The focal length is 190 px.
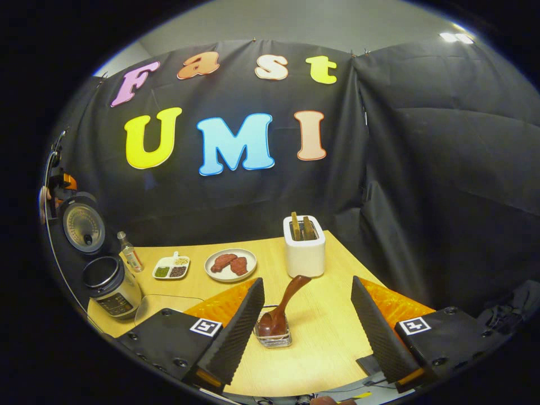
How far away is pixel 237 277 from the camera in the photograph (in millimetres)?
530

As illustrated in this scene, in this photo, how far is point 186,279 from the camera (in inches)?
21.60

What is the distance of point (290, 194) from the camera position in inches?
35.51

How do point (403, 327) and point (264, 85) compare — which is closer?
point (403, 327)

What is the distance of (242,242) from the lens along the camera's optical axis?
80.7 cm

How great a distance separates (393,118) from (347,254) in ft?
2.60

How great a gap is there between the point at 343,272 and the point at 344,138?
78.7 cm

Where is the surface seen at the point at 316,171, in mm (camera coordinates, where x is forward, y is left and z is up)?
(914, -243, 189)

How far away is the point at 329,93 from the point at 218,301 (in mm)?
1128

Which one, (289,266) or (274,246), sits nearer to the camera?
(289,266)

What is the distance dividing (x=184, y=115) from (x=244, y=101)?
0.30 meters

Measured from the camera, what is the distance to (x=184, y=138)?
721 mm

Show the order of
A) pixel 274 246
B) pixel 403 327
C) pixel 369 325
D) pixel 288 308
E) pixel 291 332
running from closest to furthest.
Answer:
pixel 403 327
pixel 369 325
pixel 291 332
pixel 288 308
pixel 274 246

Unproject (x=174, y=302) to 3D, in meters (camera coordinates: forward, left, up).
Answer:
(0.429, 0.330, -0.346)

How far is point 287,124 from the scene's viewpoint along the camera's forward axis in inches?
32.29

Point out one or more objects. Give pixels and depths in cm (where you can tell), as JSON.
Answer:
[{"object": "small wire chopstick holder", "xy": [274, 340]}, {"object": "dark reddish-brown wooden spoon", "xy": [282, 308], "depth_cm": 30.5}, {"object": "small clear bottle", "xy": [130, 251]}, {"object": "pale wood-grain tabletop", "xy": [328, 326], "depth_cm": 31.7}]

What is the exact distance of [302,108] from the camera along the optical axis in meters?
0.82

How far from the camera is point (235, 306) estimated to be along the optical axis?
9.6cm
